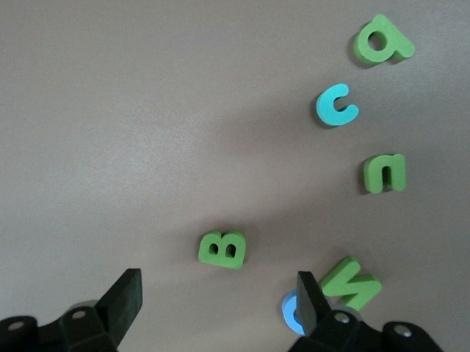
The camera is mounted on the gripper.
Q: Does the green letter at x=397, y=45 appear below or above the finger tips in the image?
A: above
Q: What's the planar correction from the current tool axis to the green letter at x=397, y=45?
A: 10.7 centimetres right; 14.2 centimetres up
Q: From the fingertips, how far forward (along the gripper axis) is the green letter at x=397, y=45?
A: 1.9 centimetres
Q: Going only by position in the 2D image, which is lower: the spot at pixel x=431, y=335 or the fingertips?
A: the spot at pixel x=431, y=335
